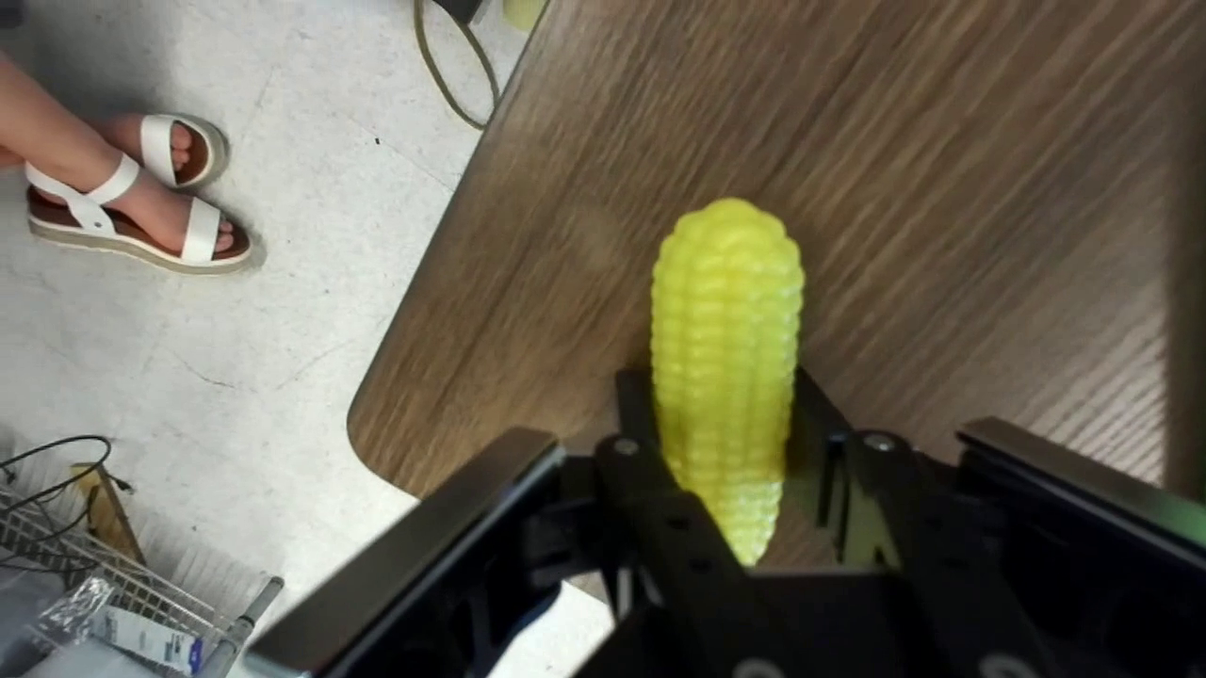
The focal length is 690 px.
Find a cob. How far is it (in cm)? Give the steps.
Pixel: (725, 321)
Opposite edges: (651, 374), (794, 386)
Apparent size = √((794 - 651)² + (386 - 374)²) = 144 px
True size ≈ 3.2 cm
Depth = focal length × true size / apparent size = 690 × 3.2 / 144 = 15.3 cm
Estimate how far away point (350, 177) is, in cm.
93.5
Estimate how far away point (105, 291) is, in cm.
105.5
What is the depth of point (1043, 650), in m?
0.073
